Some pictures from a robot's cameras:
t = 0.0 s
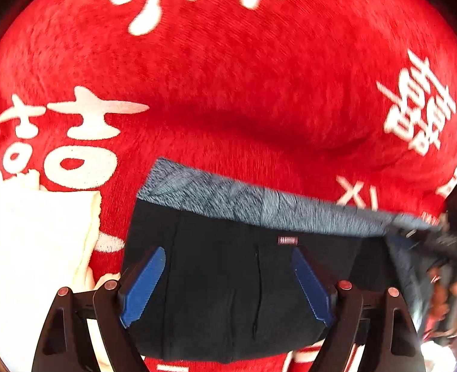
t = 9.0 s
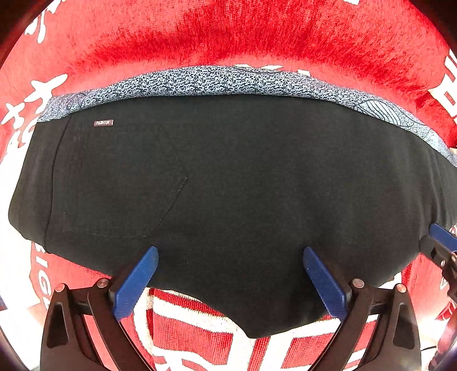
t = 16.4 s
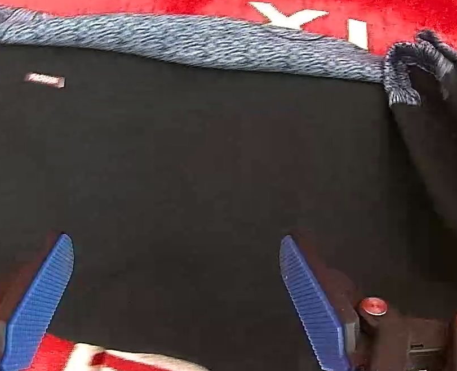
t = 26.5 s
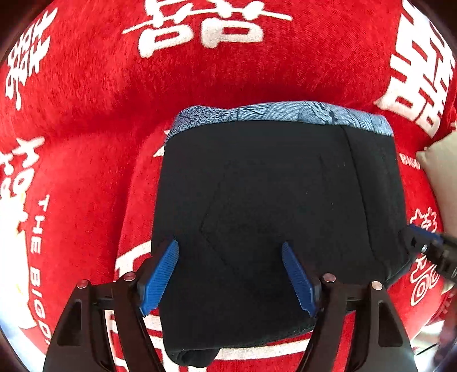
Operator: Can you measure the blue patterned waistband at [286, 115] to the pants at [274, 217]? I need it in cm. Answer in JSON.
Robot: {"result_cm": 9.2}
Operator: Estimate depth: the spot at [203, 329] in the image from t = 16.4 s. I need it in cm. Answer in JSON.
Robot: {"result_cm": 14.5}
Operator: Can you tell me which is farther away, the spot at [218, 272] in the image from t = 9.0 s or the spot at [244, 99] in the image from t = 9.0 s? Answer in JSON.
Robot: {"result": "spot at [244, 99] in the image from t = 9.0 s"}
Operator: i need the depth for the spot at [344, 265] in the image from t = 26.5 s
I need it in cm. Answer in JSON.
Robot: {"result_cm": 10.2}
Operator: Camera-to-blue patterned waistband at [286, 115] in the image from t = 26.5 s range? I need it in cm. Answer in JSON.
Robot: {"result_cm": 14.0}
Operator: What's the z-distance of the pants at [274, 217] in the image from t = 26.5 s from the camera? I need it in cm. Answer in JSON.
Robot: {"result_cm": 11.5}
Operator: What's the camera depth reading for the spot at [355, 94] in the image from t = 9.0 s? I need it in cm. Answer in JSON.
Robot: {"result_cm": 11.7}
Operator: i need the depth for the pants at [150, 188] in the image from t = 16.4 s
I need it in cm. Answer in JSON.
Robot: {"result_cm": 15.7}
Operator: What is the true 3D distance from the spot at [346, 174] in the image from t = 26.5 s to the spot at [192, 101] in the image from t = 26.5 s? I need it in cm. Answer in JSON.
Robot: {"result_cm": 20.6}
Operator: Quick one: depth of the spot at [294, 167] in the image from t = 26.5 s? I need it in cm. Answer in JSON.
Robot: {"result_cm": 12.7}
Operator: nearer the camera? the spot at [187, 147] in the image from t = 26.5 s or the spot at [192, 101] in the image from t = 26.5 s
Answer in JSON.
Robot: {"result": "spot at [187, 147] in the image from t = 26.5 s"}
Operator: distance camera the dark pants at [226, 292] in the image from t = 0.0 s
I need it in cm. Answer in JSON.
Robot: {"result_cm": 17.6}
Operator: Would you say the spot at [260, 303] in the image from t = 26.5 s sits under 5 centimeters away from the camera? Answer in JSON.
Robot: {"result": false}
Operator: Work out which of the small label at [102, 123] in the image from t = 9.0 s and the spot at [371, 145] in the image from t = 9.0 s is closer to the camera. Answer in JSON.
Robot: {"result": "spot at [371, 145] in the image from t = 9.0 s"}
